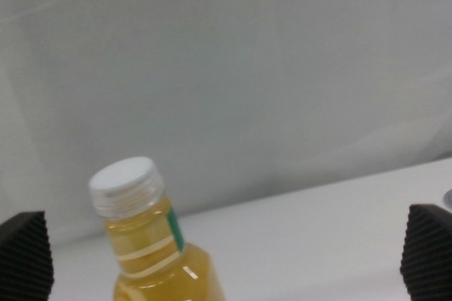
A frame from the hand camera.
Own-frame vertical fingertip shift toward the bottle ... down
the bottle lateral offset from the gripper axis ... left: 0.031 metres
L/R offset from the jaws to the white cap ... left: 0.051 metres
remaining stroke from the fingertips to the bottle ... 0.106 metres
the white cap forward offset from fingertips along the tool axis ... 0.110 metres
